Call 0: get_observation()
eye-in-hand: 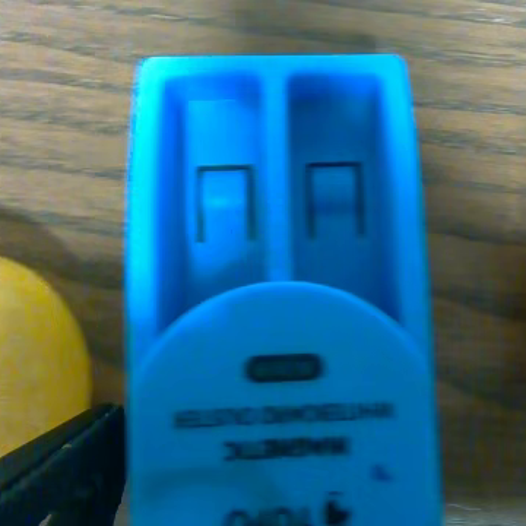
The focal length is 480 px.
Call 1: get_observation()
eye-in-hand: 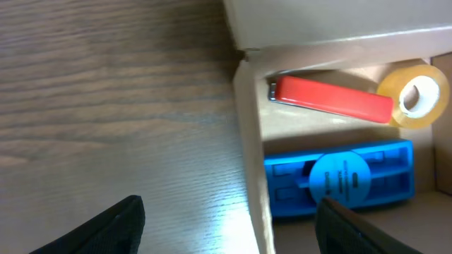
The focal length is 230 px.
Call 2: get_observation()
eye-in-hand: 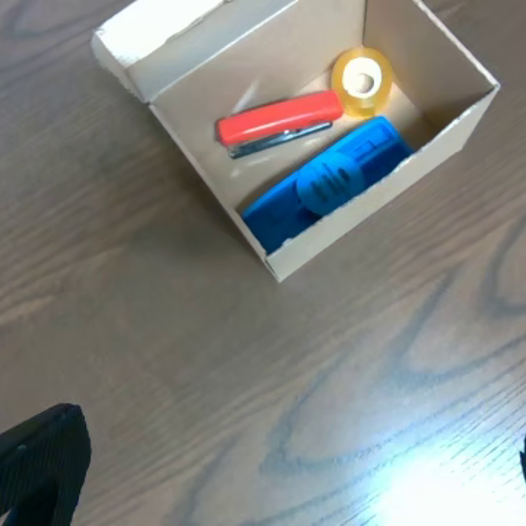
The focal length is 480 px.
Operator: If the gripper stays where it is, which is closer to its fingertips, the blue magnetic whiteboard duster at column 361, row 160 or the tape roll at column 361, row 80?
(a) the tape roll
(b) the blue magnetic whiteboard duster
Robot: (b) the blue magnetic whiteboard duster
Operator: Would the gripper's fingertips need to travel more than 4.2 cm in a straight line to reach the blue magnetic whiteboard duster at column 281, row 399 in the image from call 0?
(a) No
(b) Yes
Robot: (a) No
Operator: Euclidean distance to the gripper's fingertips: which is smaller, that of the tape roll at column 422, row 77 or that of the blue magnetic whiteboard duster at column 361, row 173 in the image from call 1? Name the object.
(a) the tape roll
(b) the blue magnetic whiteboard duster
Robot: (b) the blue magnetic whiteboard duster
